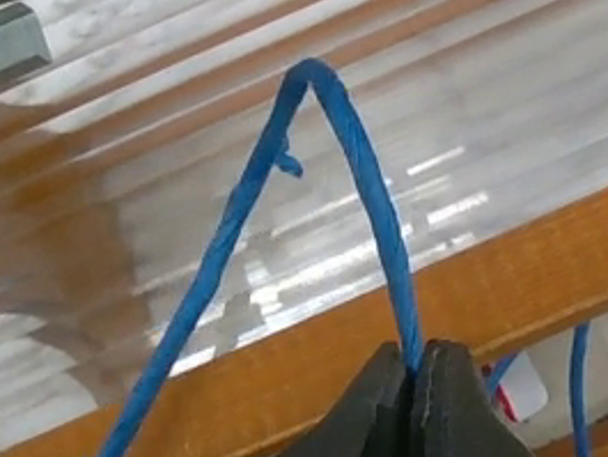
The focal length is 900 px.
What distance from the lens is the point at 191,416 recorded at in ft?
0.556

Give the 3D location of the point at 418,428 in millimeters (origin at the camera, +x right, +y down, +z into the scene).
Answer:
(14, 24, 106)

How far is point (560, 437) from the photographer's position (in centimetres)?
28.9

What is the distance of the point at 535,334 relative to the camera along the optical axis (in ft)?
0.514

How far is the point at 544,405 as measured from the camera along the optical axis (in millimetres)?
295

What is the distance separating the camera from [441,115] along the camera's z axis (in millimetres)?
333

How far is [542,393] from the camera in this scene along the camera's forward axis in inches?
11.61

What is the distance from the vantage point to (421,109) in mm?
335

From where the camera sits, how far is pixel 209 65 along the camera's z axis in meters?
0.337

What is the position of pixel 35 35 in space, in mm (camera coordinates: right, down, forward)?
(-54, -40, 198)

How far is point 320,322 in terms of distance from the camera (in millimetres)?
168
